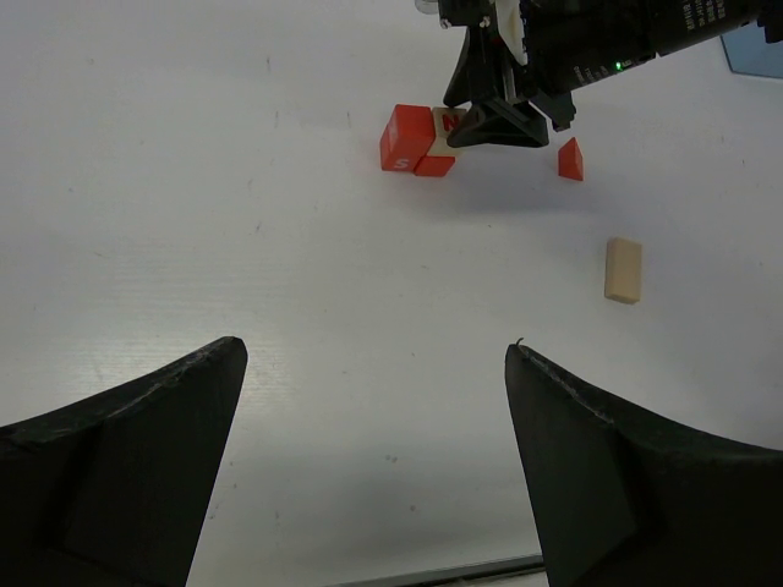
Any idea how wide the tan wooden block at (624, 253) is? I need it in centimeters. Approximately 3.3 cm
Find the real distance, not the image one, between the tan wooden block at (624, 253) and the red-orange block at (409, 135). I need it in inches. Approximately 9.5 in
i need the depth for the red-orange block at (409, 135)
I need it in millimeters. Approximately 378 mm
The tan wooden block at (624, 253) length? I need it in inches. Approximately 2.5 in
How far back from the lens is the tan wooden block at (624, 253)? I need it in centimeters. Approximately 46.0 cm
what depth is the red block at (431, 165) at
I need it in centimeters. Approximately 42.3 cm
